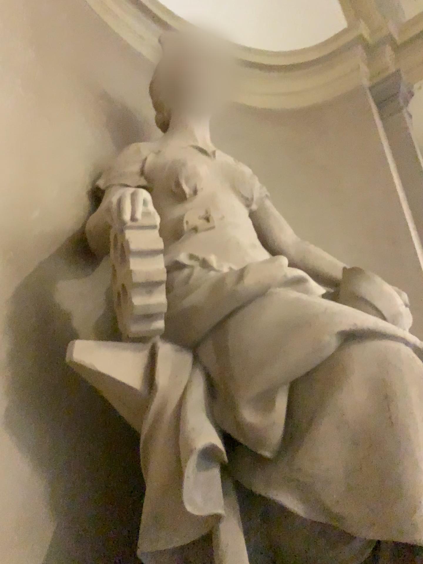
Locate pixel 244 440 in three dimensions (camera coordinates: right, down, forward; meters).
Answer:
(0.10, 0.51, 1.52)

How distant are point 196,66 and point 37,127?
0.98 metres

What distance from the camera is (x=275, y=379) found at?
1.42 meters

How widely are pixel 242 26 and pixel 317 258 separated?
2715 mm

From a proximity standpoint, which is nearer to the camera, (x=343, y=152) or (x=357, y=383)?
(x=357, y=383)

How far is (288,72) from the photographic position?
4.21m

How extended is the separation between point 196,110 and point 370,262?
66.9 inches

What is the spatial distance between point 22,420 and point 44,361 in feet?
0.87

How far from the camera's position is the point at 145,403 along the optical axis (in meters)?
1.63

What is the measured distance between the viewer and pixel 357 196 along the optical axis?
3676mm

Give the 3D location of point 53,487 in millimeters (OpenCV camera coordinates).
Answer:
(-593, 767, 1764)

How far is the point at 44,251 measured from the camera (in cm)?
207

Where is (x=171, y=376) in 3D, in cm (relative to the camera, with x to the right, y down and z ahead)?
(-14, 33, 164)

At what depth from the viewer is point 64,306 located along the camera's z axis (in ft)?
6.90

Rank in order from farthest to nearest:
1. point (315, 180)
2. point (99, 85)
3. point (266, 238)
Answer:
point (315, 180) > point (99, 85) > point (266, 238)

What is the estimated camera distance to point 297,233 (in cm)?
364

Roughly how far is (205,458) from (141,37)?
3192mm

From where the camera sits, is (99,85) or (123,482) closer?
(123,482)

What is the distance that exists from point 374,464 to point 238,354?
1.74 ft

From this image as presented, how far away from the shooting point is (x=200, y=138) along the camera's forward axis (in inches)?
102

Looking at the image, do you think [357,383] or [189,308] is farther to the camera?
[189,308]

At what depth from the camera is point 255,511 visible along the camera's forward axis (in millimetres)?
1552

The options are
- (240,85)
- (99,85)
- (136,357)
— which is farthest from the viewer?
(240,85)
